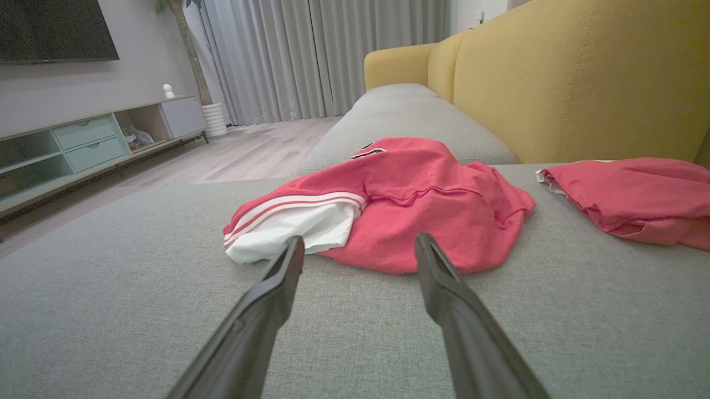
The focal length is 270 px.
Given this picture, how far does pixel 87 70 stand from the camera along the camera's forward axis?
207.6cm

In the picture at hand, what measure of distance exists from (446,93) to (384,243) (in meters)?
1.67

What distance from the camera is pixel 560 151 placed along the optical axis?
0.56 metres

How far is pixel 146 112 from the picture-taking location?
7.922 feet

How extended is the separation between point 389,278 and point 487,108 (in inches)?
35.59

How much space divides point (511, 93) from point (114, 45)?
10.579ft

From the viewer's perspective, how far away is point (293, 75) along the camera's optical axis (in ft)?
11.77

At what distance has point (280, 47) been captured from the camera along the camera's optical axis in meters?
3.44

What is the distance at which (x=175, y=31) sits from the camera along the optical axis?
2.96m

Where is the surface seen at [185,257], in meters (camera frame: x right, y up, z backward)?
(-0.187, -0.040, -0.299)

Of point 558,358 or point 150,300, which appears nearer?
point 558,358

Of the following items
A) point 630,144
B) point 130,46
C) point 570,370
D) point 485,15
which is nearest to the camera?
point 570,370

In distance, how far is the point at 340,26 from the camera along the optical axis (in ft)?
10.71

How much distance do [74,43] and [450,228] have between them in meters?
3.05

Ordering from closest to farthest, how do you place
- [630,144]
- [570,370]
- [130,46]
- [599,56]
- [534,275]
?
[570,370]
[534,275]
[599,56]
[630,144]
[130,46]

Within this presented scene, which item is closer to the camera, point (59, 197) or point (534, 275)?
point (534, 275)

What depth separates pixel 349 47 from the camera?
3.36 m

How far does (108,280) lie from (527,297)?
15.88 inches

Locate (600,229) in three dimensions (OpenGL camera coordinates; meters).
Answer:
(0.240, -0.008, -0.261)

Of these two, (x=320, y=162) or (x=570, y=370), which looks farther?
(x=320, y=162)

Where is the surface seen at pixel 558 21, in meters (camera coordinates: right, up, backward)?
(0.400, 0.395, -0.515)

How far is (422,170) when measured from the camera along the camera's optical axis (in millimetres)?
270

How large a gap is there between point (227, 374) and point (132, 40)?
3612 mm
